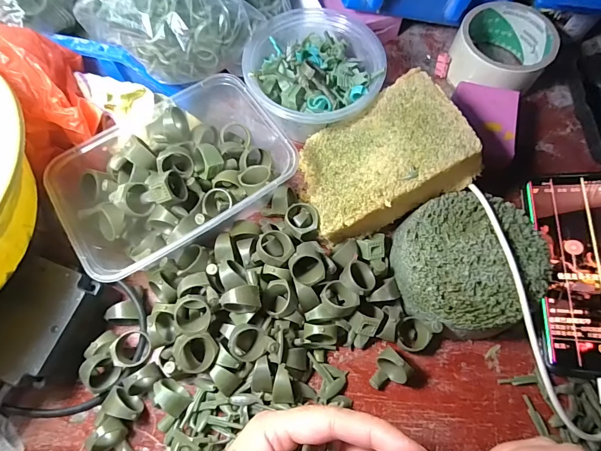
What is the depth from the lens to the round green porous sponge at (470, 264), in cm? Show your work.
Edge pixels: (389, 263), (550, 263)
Physical size parallel to the image plane ≈ 12.3 cm
Size in pixels = 550 - 389 = 161 px
Focal length ≈ 360 px
Distance = focal length * physical size / size in pixels = 360 * 12.3 / 161 = 27.5 cm
